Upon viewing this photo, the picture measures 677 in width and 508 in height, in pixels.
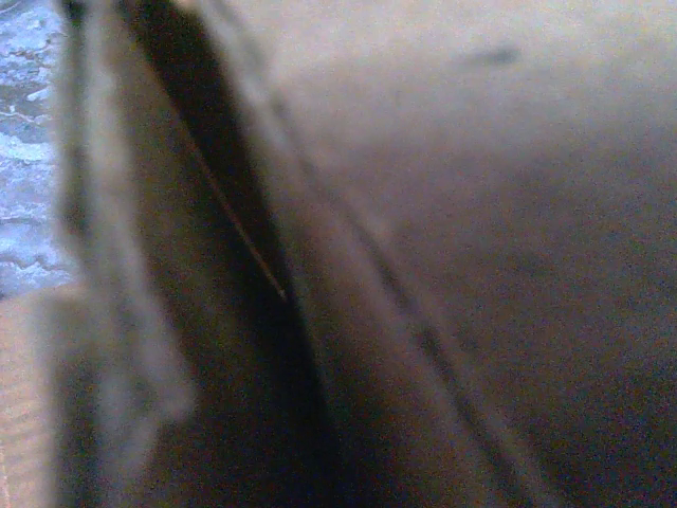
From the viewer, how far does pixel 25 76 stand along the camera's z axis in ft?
0.721

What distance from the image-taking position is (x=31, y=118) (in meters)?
0.210

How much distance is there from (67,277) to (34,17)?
16.5cm

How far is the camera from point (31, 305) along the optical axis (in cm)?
17.5

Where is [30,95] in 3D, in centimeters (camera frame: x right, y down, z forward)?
(-16.4, -8.3, 21.5)

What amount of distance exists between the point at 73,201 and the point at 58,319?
0.057 meters

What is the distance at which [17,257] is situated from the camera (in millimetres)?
183

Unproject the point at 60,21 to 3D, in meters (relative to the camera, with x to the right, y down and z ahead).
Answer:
(-0.161, -0.133, 0.234)

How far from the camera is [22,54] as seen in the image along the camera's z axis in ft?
0.739

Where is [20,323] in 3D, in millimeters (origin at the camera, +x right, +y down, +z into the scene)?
(-135, 29, 171)

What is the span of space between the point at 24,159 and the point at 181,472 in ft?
0.690

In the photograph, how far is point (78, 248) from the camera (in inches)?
7.25

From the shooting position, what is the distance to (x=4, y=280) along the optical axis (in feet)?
0.589

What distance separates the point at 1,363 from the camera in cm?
16.5

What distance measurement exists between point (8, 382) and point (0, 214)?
80 millimetres

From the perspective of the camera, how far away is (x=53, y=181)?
197 mm
